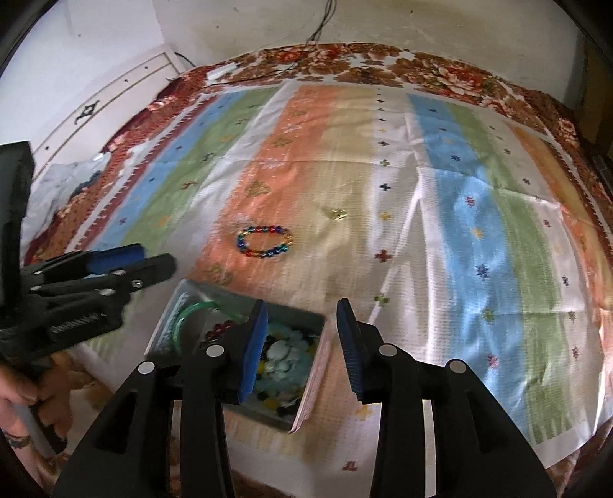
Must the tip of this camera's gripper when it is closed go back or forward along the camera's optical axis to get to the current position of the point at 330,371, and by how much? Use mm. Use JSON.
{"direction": "forward", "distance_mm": 63}

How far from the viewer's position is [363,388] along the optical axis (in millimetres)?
66

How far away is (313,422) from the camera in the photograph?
16.5 centimetres

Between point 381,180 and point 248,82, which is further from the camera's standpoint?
point 248,82

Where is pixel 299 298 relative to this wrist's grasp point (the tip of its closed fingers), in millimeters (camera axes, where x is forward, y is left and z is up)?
(113, 8, -13)

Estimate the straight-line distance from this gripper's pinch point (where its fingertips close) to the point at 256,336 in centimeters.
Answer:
4.2

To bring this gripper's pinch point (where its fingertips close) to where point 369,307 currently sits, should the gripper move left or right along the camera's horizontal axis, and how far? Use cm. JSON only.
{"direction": "right", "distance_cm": 6.2}

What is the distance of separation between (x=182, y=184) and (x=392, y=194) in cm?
35.6

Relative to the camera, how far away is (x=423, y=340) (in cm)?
19.5

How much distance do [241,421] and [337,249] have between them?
0.692 feet

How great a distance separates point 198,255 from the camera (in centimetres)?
28.3

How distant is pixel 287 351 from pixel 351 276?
0.333 feet

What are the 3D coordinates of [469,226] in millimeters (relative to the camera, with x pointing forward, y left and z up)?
(263, -222, 33)

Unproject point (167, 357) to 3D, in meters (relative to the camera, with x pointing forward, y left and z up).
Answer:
(0.170, 0.125, -0.097)

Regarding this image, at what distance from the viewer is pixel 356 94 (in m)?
0.517

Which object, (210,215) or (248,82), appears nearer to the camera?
(210,215)

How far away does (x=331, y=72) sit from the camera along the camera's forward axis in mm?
632

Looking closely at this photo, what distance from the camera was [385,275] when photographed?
24.2cm

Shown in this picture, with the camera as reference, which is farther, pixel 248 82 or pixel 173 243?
pixel 248 82

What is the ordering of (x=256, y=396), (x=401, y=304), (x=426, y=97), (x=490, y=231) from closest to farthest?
1. (x=256, y=396)
2. (x=401, y=304)
3. (x=490, y=231)
4. (x=426, y=97)

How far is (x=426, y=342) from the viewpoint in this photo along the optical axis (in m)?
0.194

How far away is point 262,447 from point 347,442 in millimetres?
76

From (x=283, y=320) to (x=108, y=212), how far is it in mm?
471

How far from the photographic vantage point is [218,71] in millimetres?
766

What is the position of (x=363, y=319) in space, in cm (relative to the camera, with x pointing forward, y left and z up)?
(21.7, -5.6, -6.6)

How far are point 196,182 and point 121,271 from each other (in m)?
0.310

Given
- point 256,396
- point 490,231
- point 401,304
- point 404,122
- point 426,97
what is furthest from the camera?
point 426,97
